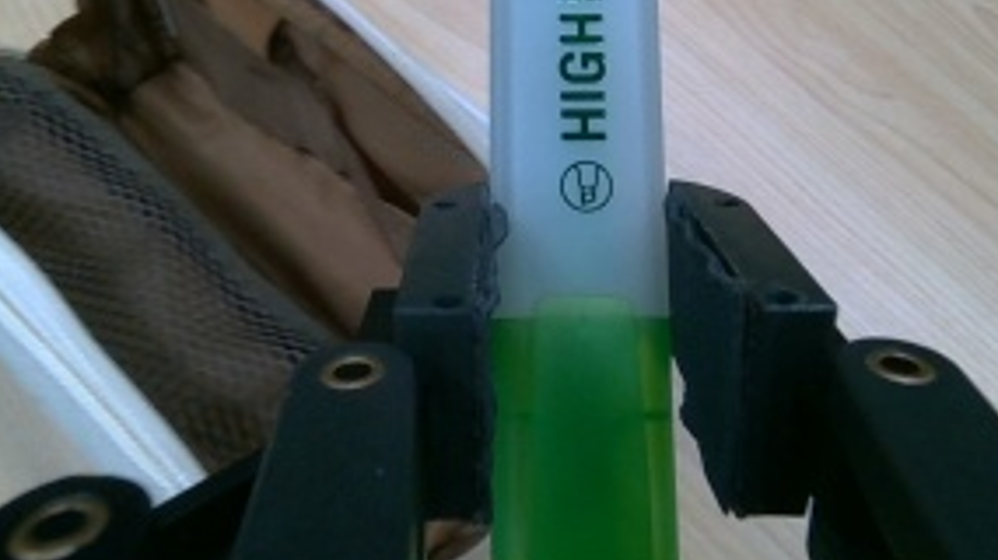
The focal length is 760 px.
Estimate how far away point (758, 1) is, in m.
0.314
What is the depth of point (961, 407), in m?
0.061
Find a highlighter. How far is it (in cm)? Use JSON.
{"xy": [583, 425], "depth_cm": 8.5}
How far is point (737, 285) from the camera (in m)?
0.075
